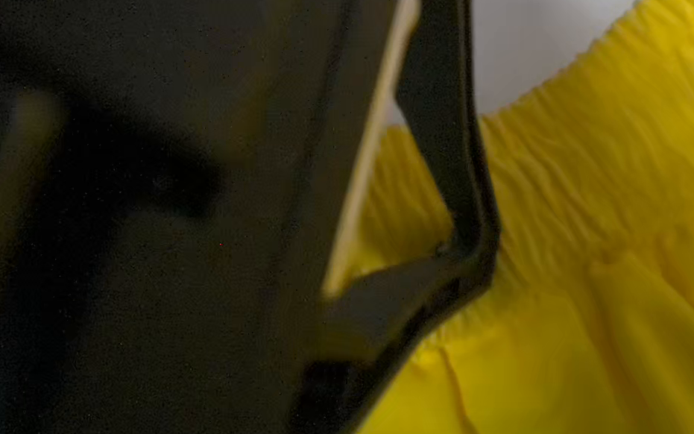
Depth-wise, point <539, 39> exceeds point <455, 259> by 5.7 cm.
